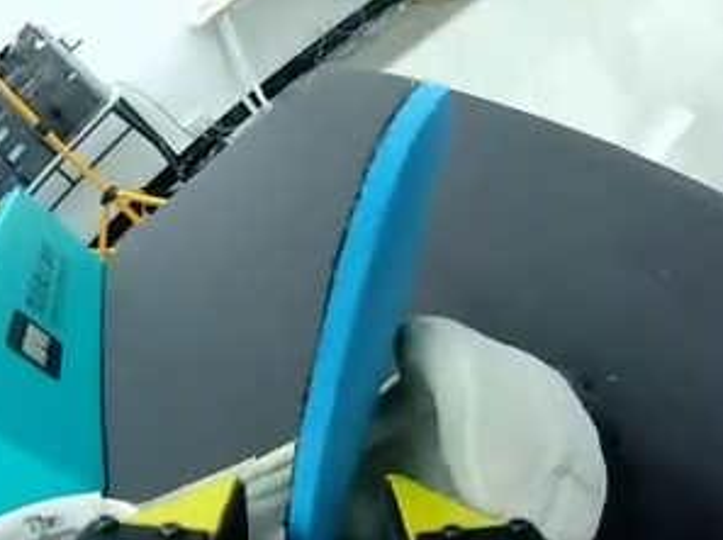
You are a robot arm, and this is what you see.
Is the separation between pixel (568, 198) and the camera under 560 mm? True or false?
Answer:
true
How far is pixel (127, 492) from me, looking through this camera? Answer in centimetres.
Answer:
30.6
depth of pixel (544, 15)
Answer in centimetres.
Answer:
207.0
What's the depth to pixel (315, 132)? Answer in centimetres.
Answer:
51.5
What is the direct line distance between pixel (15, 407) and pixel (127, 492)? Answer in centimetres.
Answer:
10.1
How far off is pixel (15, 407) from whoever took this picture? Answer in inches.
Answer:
11.4
